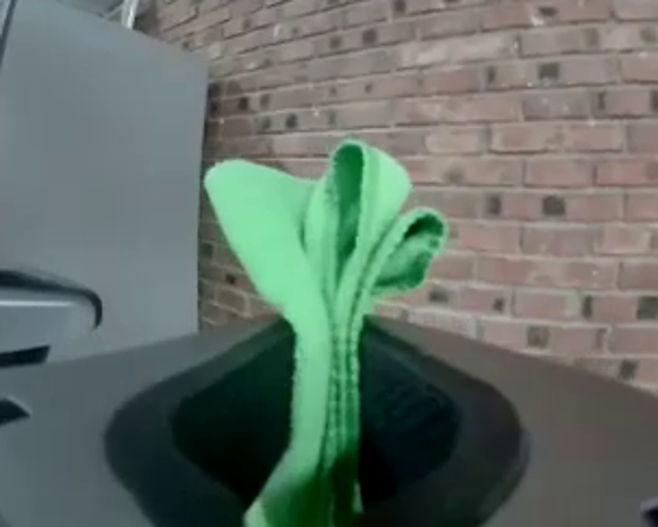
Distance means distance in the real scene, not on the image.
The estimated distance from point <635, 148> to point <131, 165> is 99cm.
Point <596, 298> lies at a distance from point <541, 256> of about 13cm.
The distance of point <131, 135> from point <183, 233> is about 28cm.
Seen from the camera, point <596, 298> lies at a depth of 51cm.
